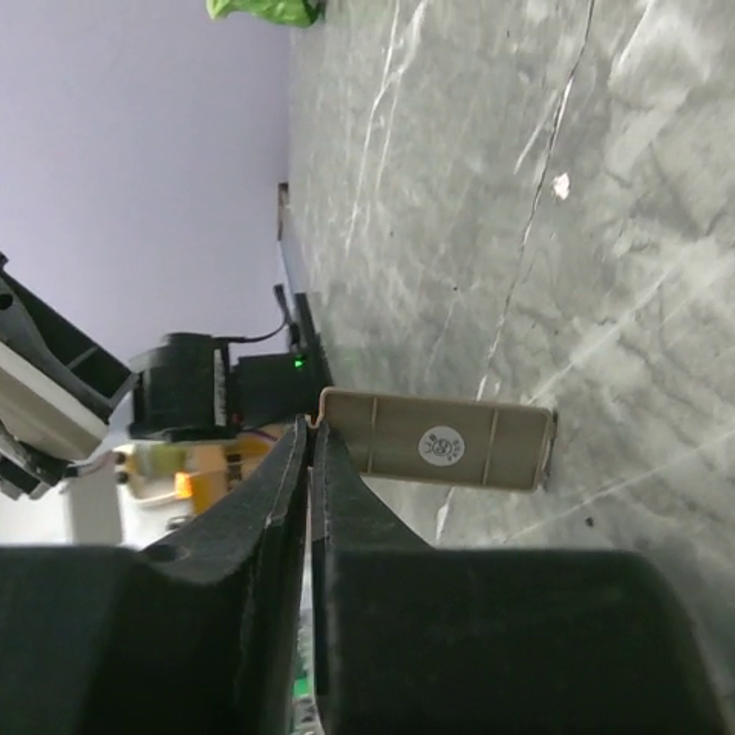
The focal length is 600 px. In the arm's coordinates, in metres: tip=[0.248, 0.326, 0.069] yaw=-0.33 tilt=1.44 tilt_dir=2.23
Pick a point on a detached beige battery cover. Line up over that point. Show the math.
Detached beige battery cover: at (421, 440)
Where the gripper would land: (393, 433)
Offset right in the picture: about 0.003 m
Offset up in the picture: about -0.001 m
Picture right, in the arm's axes = (cos(yaw), sin(yaw)) = (cos(-0.33), sin(-0.33)) = (0.946, -0.324)
Picture up, in the arm's axes = (-sin(yaw), cos(yaw)) = (0.324, 0.946)
Move = offset right * picture right + offset up * picture up = 0.003 * (0.946, -0.324) + (-0.001) * (0.324, 0.946) = (0.003, -0.002) m
New position = tip + move = (0.248, 0.326) + (0.003, -0.002) = (0.251, 0.324) m
Length of the move = sqrt(0.003^2 + (-0.002)^2) = 0.004 m
Lined up before moving (within 0.02 m)? 0.004 < 0.02, so yes
